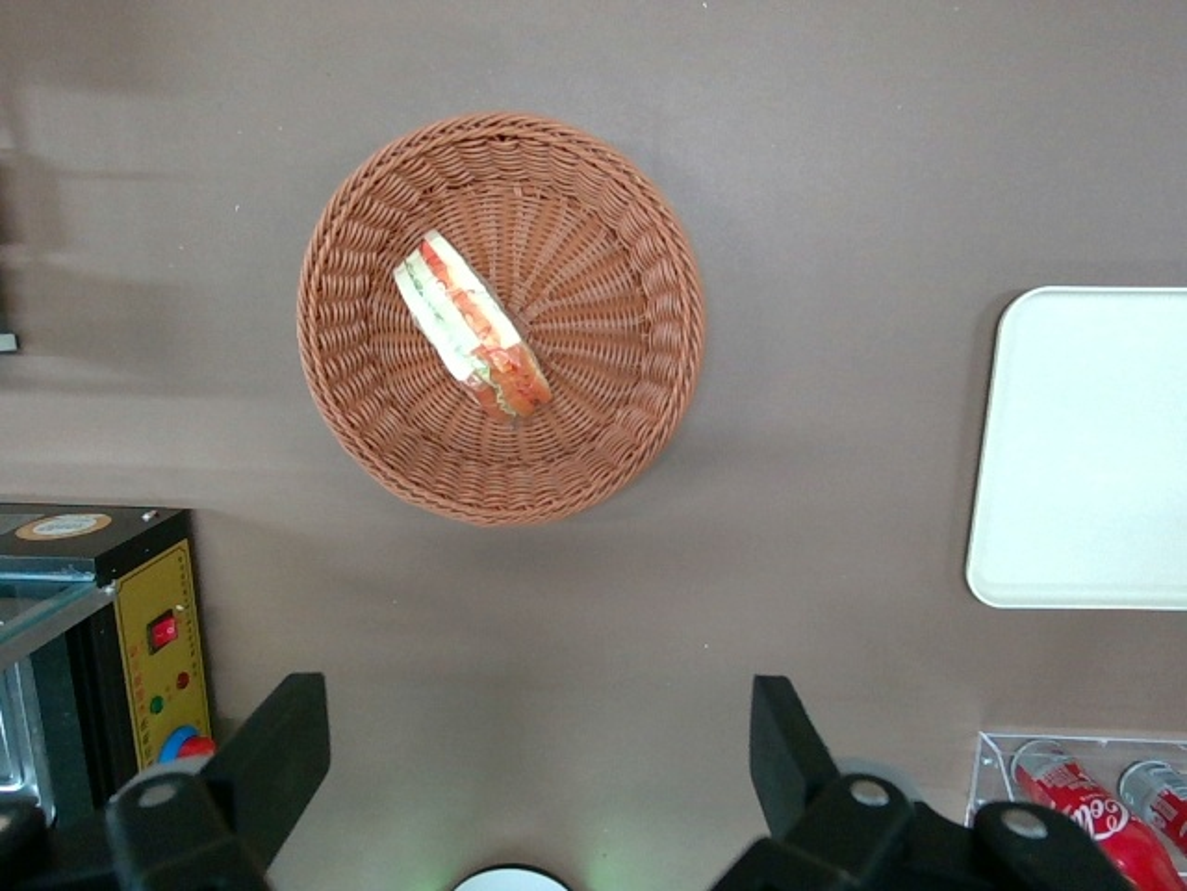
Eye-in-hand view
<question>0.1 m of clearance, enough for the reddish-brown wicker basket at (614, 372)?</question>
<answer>No</answer>
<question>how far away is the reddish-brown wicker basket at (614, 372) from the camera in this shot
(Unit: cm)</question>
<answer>56.9 cm</answer>
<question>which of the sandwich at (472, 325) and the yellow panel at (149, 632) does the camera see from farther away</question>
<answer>The yellow panel</answer>
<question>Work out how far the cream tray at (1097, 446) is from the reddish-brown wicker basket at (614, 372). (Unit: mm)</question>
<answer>396 mm</answer>
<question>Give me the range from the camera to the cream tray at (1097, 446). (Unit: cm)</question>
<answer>57.9 cm</answer>
